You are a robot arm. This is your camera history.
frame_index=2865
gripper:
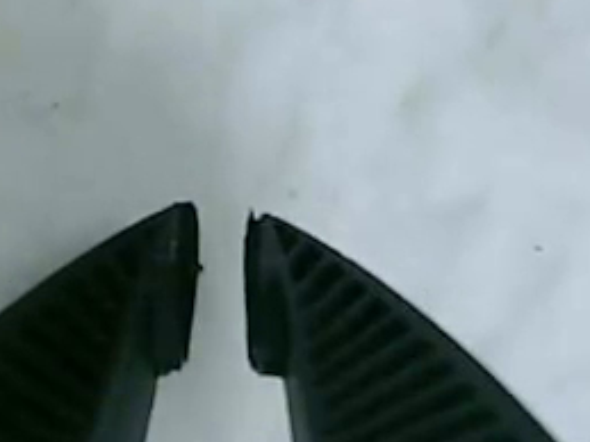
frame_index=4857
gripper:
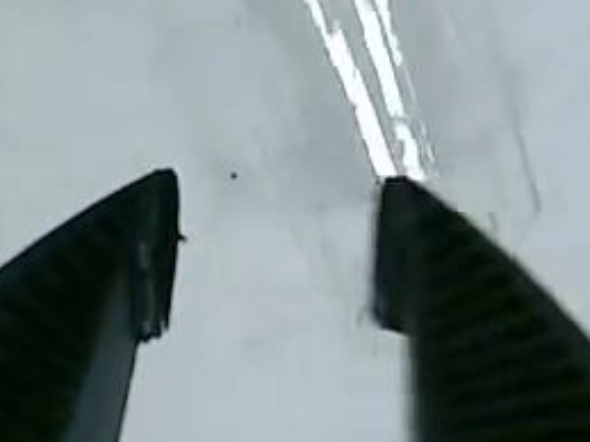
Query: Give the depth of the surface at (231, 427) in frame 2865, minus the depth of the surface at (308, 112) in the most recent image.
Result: -5.1 cm
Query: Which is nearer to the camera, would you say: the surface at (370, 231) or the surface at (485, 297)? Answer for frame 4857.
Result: The surface at (485, 297)
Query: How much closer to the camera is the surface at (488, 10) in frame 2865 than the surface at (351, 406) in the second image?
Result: 9.5 cm
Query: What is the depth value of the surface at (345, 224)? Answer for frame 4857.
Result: 21.1 cm
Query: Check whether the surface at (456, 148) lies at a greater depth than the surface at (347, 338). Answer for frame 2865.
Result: Yes
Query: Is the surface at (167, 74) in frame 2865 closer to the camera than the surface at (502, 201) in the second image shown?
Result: Yes
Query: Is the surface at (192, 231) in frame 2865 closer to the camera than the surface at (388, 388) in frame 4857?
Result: Yes
